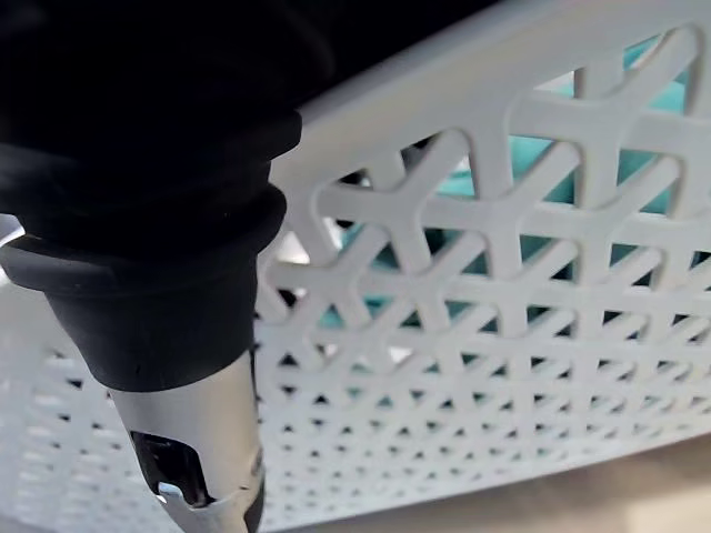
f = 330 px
<question>How far is the lattice wall at (478, 332) from pixel (308, 376)? No need to be exact. Don't use digits.</question>
<answer>Seventy-one millimetres</answer>
<question>I want to know how far pixel (477, 409) is from the camera. No need to be exact. Don't use digits.</question>
<answer>One hundred fifty-one millimetres</answer>
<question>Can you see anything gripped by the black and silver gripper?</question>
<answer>Nothing visible</answer>
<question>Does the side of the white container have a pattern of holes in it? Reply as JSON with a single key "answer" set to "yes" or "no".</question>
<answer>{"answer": "yes"}</answer>
<question>Find the depth of pixel (523, 337). No need to be exact. Don't use digits.</question>
<answer>One hundred forty-three millimetres</answer>
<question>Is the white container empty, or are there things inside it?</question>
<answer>Things inside it</answer>
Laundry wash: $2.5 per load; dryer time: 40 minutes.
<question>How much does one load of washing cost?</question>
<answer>One load of washing costs $2.5.</answer>
<question>What's the depth of the lattice wall at (478, 332) in this frame? No need to be exact. Don't use digits.</question>
<answer>One hundred thirty-seven millimetres</answer>
